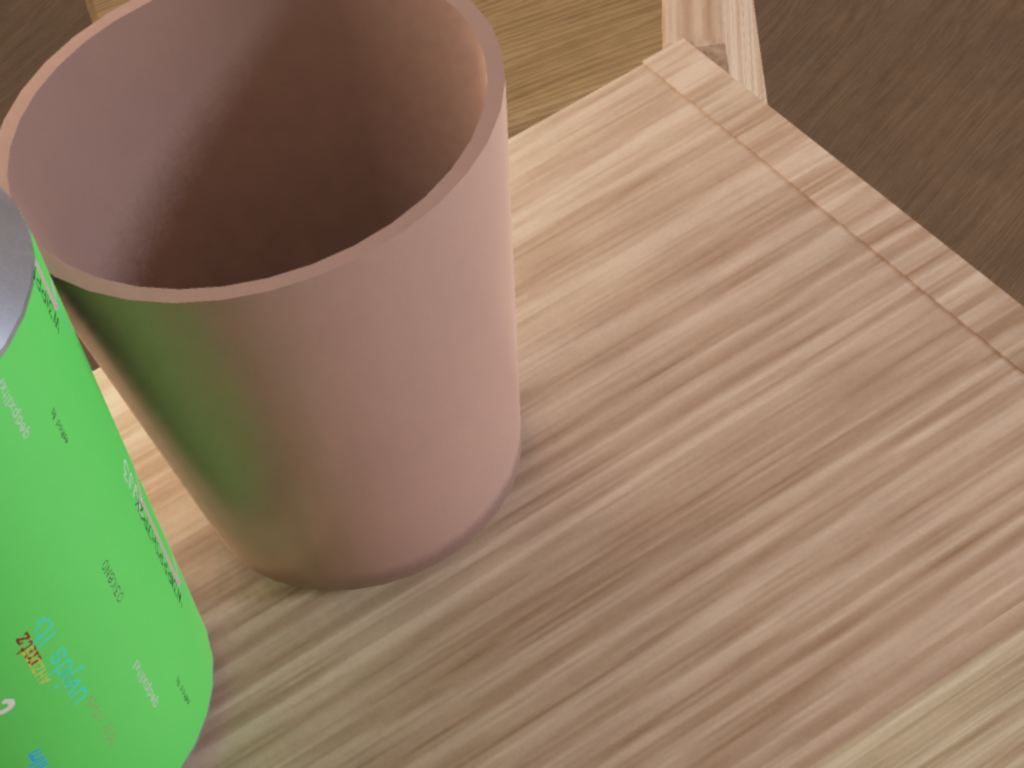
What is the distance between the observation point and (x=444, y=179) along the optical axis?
0.389 m

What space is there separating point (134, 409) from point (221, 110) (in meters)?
0.063

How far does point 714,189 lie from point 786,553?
0.100m

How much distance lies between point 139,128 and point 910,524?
157 mm

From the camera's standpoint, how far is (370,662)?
0.439 m

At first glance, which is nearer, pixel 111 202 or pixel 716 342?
pixel 111 202

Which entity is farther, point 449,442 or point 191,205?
point 191,205

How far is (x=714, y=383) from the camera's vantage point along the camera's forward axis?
470 mm

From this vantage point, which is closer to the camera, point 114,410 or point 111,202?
point 111,202

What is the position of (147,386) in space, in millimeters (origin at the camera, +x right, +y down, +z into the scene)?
(-61, 0, 407)

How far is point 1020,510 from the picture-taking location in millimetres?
436

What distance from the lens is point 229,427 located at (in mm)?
409

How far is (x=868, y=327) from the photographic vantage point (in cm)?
47.3

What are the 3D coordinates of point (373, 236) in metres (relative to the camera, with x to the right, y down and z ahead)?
(-0.022, -0.023, 0.382)

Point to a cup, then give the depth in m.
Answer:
[268,174], 0.463 m

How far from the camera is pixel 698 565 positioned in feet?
1.444

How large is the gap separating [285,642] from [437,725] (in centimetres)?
3.6

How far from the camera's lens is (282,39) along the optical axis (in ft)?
1.465
